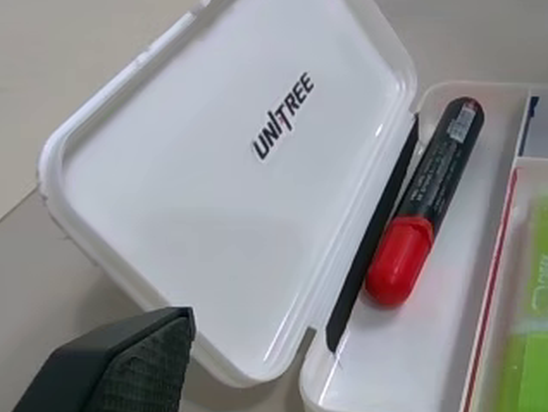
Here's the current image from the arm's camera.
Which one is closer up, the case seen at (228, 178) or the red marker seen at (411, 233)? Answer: the case
